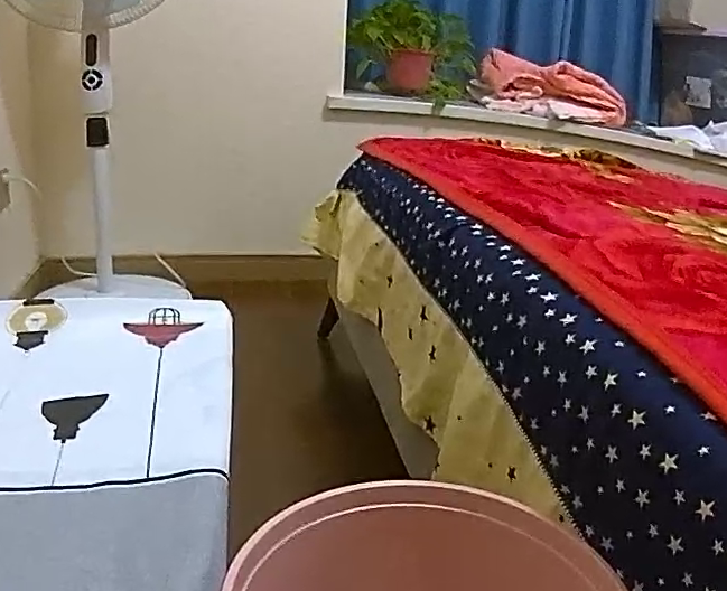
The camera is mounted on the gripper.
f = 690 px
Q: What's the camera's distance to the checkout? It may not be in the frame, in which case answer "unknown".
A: unknown
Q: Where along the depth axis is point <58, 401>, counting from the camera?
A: 1.7 feet.
